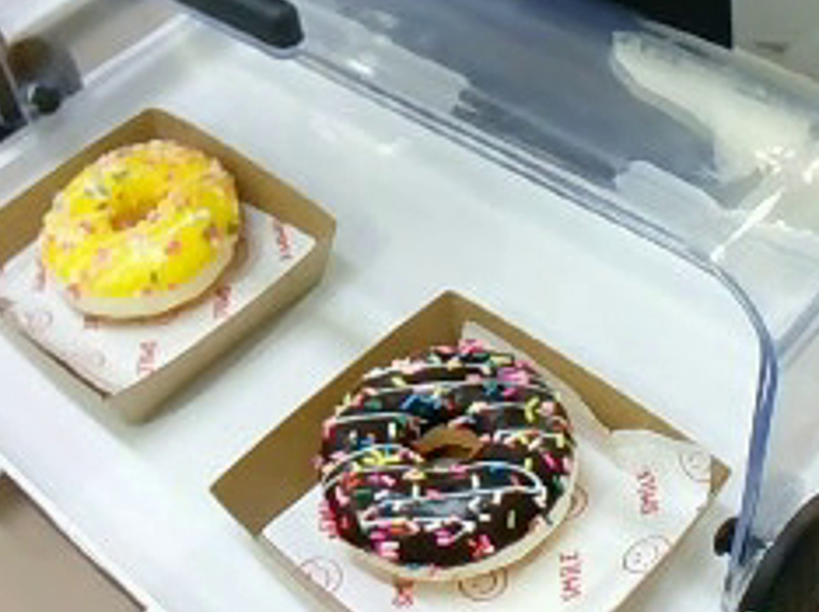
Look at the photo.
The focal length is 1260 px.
[request] Can you estimate how wide the donut at (442, 463) actually is (inches)? No need to be exact.
[reply] 4 inches.
[request] In this picture, how far from the camera is the donut at (442, 463) (inches)? No need to be exact.
[reply] 18 inches.
